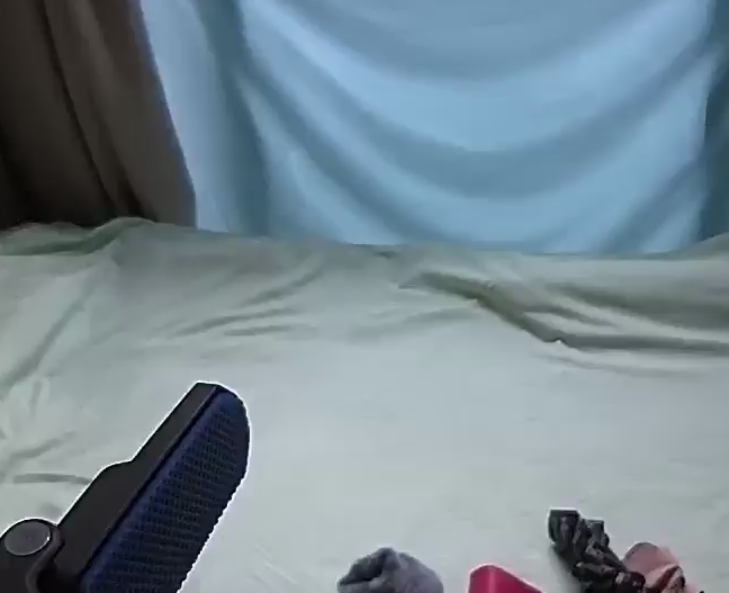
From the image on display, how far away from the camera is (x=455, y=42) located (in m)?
1.061

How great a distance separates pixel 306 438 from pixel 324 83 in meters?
0.645

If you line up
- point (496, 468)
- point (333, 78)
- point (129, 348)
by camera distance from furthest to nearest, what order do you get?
point (333, 78), point (129, 348), point (496, 468)

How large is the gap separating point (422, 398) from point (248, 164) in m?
0.656

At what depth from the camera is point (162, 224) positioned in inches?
50.14

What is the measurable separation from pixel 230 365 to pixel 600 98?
70.7cm

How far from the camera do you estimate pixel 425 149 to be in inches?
46.04

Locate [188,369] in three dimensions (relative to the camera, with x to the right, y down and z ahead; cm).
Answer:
(-25.2, 10.5, 94.8)

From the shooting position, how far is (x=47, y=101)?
118.8cm

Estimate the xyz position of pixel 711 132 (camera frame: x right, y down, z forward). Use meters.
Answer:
(0.560, -0.265, 0.990)

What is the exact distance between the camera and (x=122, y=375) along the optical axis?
95.0 centimetres

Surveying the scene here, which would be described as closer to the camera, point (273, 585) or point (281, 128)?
point (273, 585)

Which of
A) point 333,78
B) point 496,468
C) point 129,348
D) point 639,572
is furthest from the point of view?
point 333,78

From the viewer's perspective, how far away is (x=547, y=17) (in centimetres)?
99.1

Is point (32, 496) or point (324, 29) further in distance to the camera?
point (324, 29)

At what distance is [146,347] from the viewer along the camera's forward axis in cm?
100.2

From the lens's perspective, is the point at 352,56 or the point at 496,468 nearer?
the point at 496,468

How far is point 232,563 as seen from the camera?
0.660 metres

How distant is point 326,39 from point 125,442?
0.730 meters

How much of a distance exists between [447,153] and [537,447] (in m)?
0.591

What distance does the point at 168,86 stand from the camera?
126.2cm

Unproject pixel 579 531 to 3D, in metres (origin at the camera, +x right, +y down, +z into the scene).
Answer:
(0.193, 0.229, 0.604)

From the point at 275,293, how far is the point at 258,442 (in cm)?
32.6
